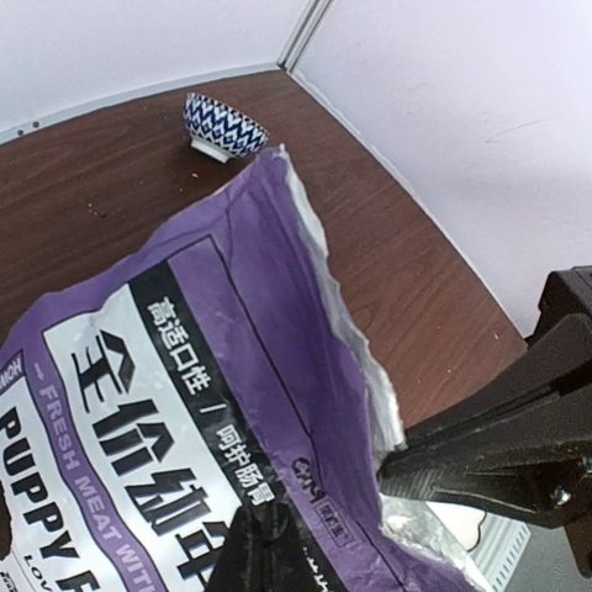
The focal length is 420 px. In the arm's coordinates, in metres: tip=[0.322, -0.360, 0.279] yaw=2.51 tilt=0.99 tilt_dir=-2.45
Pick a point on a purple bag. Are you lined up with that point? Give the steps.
Purple bag: pixel (199, 382)
Spot straight below the gripper: (206, 523)
Error right in the image ≈ -0.010 m
Error up in the image ≈ 0.048 m
Image right, in the arm's axes = (cos(yaw), sin(yaw)) = (cos(2.51), sin(2.51)) = (-0.807, 0.590)
Image up, in the arm's axes = (-sin(yaw), cos(yaw)) = (-0.590, -0.807)
Move = error right * image right + error up * image up = -0.010 * (-0.807, 0.590) + 0.048 * (-0.590, -0.807) = (-0.020, -0.045) m
New position = tip + move = (0.322, -0.360) + (-0.020, -0.045) = (0.302, -0.405) m
Length of the move = sqrt((-0.020)^2 + (-0.045)^2) = 0.049 m
Lined up (within 0.02 m)? 0.049 >= 0.02, so no
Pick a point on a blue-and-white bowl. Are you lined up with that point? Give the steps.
Blue-and-white bowl: pixel (223, 132)
Spot straight below the gripper: (206, 523)
Error right in the image ≈ 0.021 m
Error up in the image ≈ 0.391 m
Image right, in the arm's axes = (cos(yaw), sin(yaw)) = (cos(2.51), sin(2.51)) = (-0.807, 0.590)
Image up, in the arm's axes = (-sin(yaw), cos(yaw)) = (-0.590, -0.807)
Move = error right * image right + error up * image up = 0.021 * (-0.807, 0.590) + 0.391 * (-0.590, -0.807) = (-0.248, -0.303) m
New position = tip + move = (0.322, -0.360) + (-0.248, -0.303) = (0.074, -0.663) m
Length of the move = sqrt((-0.248)^2 + (-0.303)^2) = 0.392 m
Lined up (within 0.02 m)? 0.392 >= 0.02, so no
